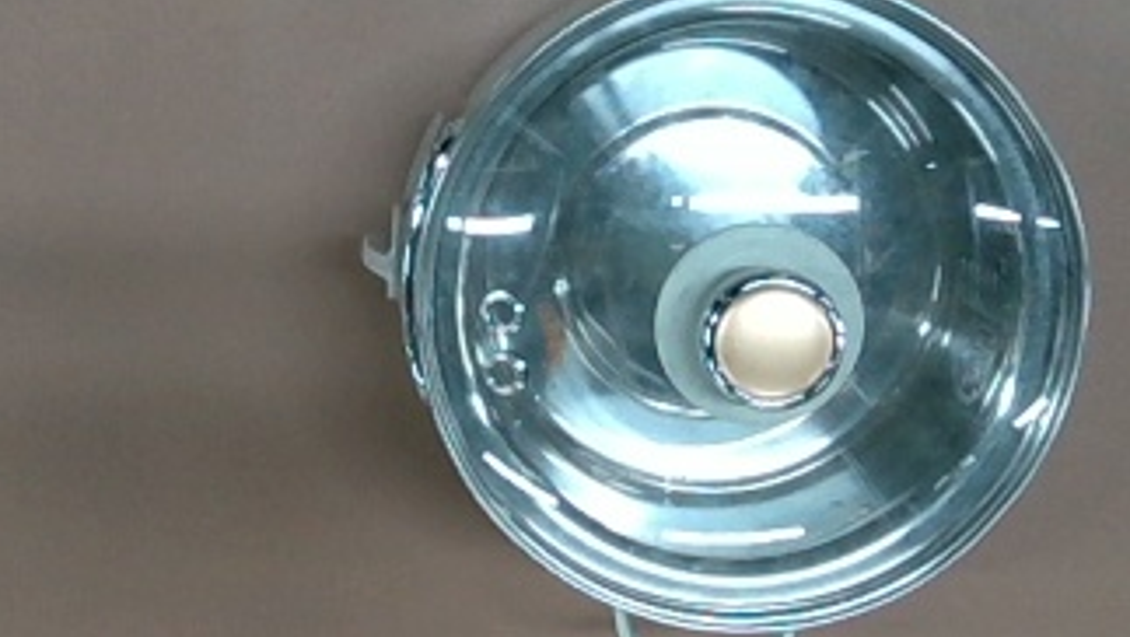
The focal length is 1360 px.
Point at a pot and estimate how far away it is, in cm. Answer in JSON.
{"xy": [760, 348], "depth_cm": 42.9}
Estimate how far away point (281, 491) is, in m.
0.633
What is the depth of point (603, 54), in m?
0.499
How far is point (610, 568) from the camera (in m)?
0.493
